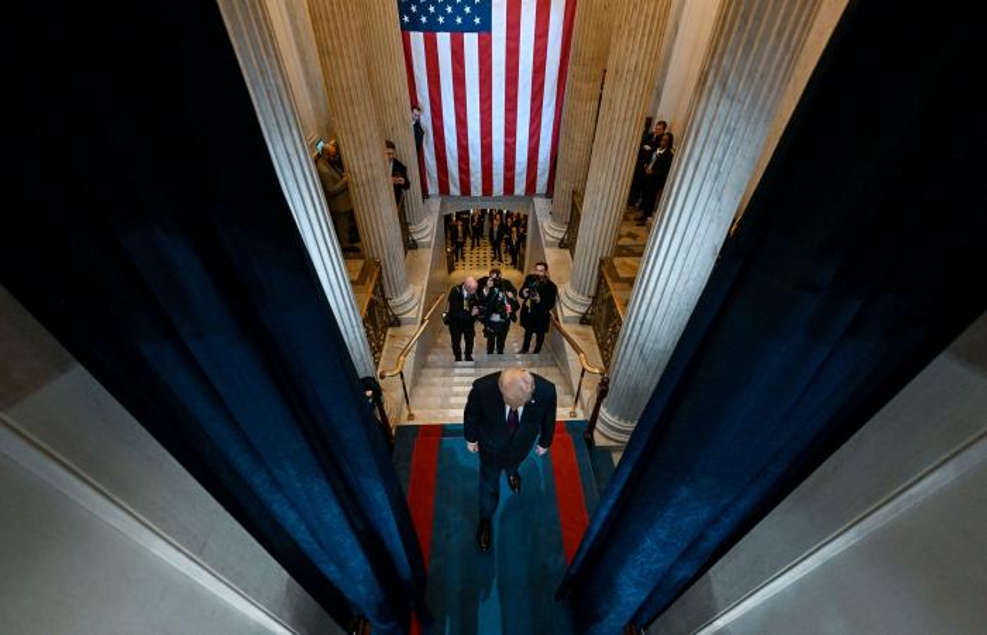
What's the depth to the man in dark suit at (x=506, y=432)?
about 14.6 ft
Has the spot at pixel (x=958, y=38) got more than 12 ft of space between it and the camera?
no
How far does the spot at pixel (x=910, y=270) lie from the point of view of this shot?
about 7.6 ft
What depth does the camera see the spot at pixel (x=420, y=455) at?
about 19.3 ft
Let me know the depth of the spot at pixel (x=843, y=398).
about 8.4 ft
